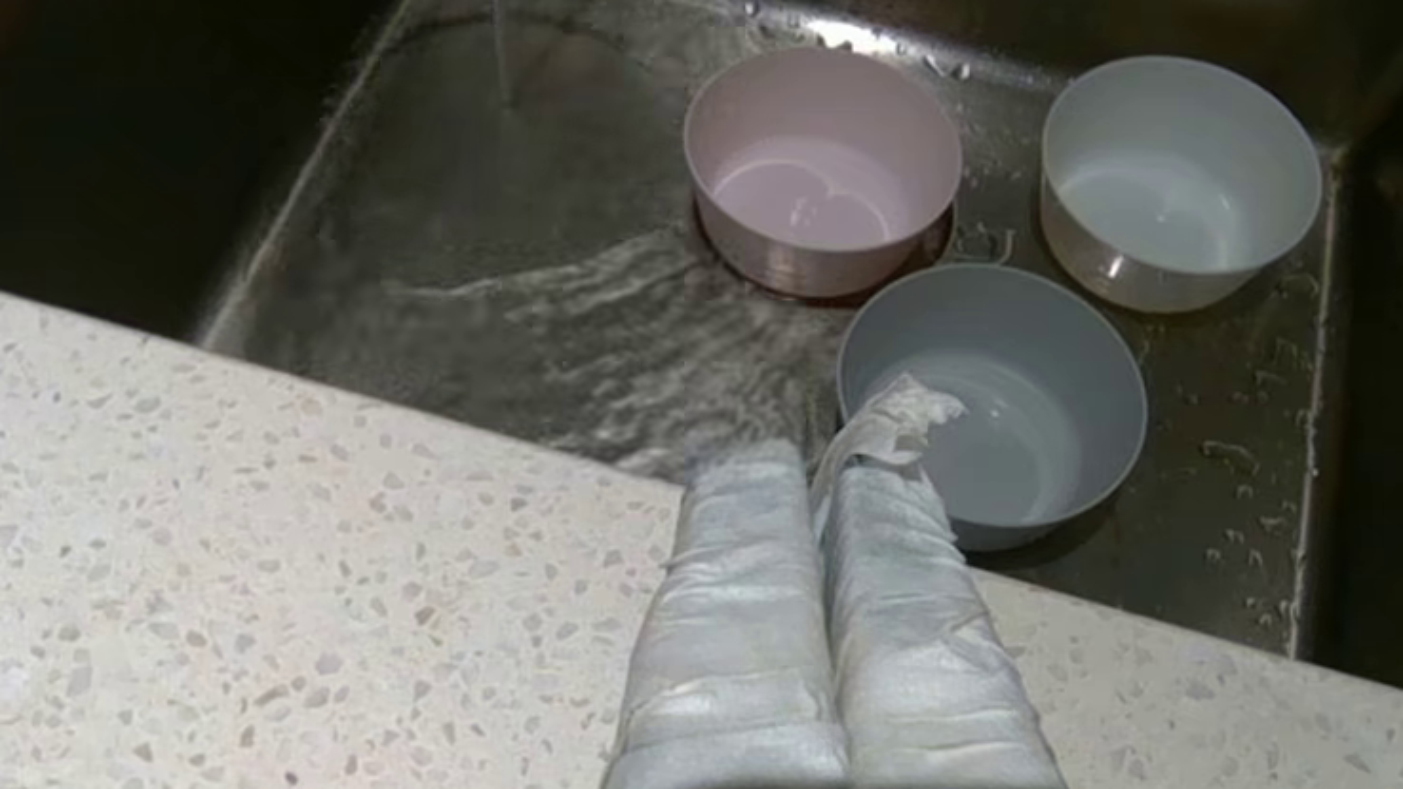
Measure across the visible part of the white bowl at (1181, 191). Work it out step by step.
Actual size ≈ 11.6 cm
Edges: (1181, 57), (1181, 312)
Apparent size = 312 - 57 = 255 px
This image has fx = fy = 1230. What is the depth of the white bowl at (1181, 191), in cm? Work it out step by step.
Depth = focal length * actual size / apparent size = 1230 * 11.6 / 255 = 56.0 cm
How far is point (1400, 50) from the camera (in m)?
0.535
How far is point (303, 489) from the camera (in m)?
0.247
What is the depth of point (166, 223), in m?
0.486
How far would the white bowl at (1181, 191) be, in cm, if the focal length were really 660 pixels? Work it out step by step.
Depth = focal length * actual size / apparent size = 660 * 11.6 / 255 = 30.0 cm
